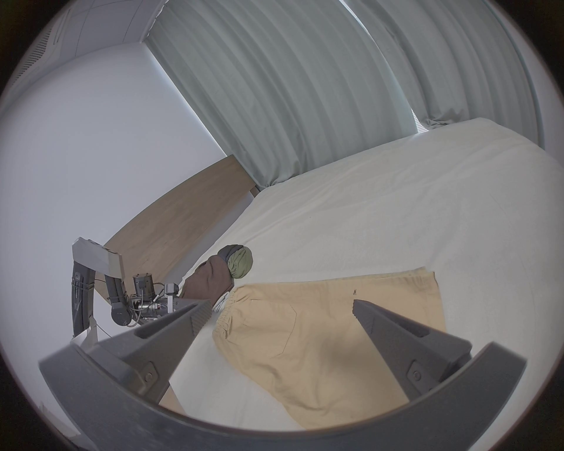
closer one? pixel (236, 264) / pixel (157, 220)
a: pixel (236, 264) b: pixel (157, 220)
a
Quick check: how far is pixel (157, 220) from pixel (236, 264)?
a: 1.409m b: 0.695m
b
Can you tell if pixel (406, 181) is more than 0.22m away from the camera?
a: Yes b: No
a
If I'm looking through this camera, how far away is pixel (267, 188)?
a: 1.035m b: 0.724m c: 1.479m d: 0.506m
c
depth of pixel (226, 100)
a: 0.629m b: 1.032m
b
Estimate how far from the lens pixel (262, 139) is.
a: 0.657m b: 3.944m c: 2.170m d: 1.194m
d
